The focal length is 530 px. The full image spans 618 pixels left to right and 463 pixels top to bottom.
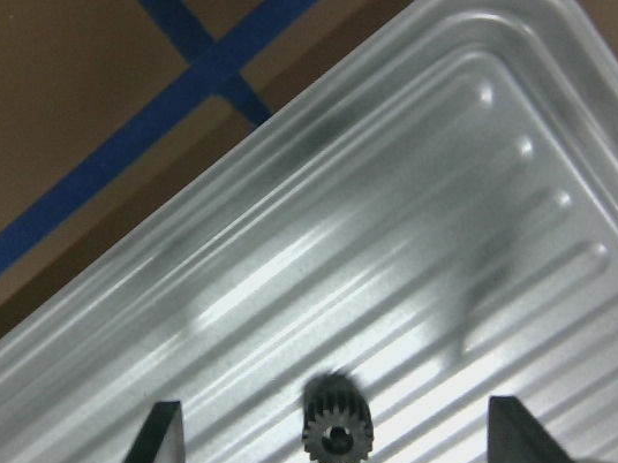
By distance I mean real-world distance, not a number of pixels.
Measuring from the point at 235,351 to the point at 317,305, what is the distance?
0.097 feet

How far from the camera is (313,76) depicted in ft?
0.497

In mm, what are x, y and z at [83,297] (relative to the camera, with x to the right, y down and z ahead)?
(-69, 20, 161)

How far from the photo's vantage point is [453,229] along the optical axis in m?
0.157

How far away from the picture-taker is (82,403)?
17.0 centimetres

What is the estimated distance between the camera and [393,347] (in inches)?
6.46

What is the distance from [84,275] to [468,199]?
0.371 feet

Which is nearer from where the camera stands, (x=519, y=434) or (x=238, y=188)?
(x=519, y=434)

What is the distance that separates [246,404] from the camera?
16.9 cm

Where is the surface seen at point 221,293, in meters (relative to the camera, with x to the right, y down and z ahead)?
(-0.026, 0.019, 0.162)

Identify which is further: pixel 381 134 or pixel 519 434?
pixel 381 134

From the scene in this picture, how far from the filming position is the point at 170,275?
161 mm

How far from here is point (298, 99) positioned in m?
0.139

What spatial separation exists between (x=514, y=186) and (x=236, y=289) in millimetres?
87

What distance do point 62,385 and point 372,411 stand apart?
99 mm

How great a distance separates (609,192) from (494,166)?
0.033m

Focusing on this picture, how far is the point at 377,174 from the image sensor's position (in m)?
0.154

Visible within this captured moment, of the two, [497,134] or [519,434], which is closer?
[519,434]

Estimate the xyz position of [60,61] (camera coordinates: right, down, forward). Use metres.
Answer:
(-0.072, -0.049, 0.152)

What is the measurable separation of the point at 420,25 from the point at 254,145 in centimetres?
5.4

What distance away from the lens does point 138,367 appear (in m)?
0.167
